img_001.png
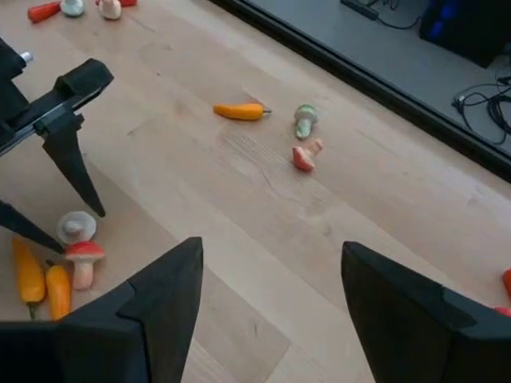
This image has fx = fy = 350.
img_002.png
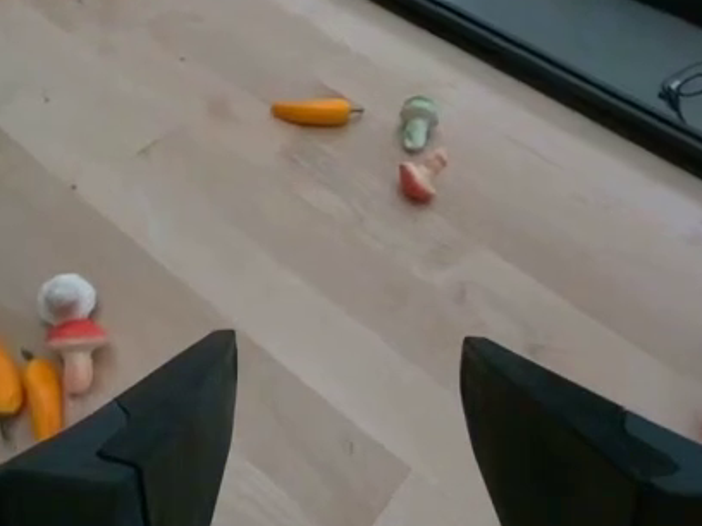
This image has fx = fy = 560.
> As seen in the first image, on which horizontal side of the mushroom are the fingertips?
right
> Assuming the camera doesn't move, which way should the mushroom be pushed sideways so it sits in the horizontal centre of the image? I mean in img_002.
right
